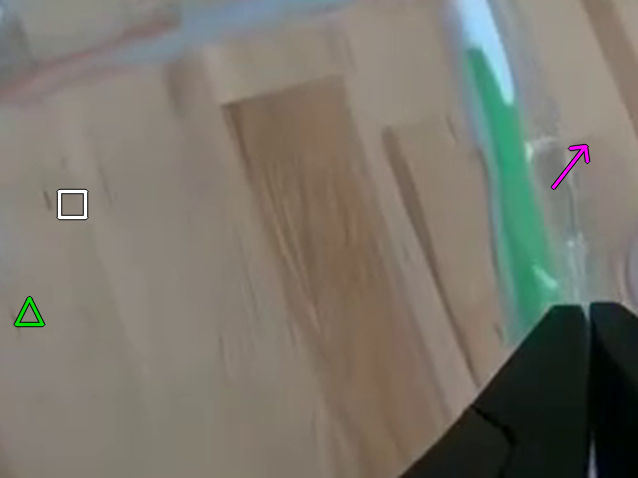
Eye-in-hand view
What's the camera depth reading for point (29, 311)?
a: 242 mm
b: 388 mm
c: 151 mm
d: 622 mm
a
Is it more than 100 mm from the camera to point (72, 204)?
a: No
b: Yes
b
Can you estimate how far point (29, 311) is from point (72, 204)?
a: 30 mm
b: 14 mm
a
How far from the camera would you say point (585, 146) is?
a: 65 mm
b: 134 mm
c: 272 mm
c
